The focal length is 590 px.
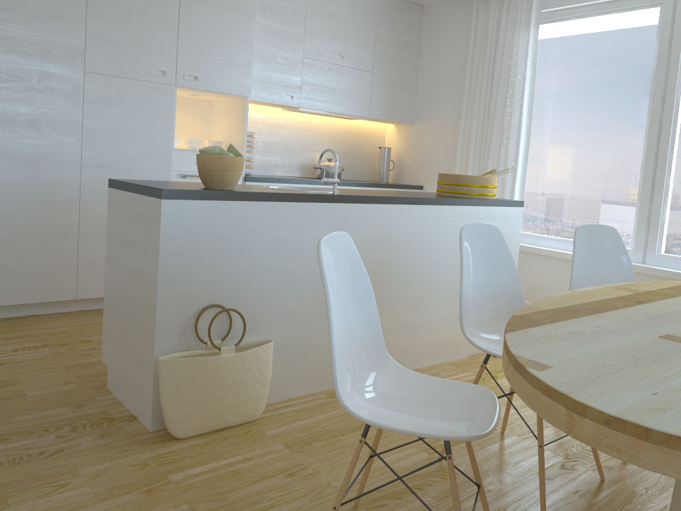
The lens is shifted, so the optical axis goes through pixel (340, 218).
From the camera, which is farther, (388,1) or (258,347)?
(388,1)

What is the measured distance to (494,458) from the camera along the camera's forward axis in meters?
2.29

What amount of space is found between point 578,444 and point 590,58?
10.5 ft

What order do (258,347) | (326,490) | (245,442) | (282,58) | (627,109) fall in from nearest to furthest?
(326,490), (245,442), (258,347), (627,109), (282,58)

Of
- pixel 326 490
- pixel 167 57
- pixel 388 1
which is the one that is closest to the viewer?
pixel 326 490

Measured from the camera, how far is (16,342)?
126 inches

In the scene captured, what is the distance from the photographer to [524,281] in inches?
194

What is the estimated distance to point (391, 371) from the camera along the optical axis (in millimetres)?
1782

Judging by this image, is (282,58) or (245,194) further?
(282,58)

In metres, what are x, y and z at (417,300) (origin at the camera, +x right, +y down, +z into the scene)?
(0.42, 0.45, 3.21)

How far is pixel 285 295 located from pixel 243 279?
243 millimetres

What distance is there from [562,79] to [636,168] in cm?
95

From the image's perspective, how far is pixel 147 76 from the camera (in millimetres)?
3933

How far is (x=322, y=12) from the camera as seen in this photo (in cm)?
502

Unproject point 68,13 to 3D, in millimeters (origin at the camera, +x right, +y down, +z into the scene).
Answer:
(-1653, -1245, 3582)

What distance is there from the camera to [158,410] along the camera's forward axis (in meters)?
2.31

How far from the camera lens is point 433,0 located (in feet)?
18.2

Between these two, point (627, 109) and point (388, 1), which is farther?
point (388, 1)

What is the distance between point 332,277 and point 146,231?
41.2 inches

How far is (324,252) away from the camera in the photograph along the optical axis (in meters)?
1.55

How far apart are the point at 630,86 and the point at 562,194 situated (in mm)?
943

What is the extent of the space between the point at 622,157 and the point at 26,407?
4108mm

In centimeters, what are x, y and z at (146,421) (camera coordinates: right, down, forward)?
(-77, 80, 233)
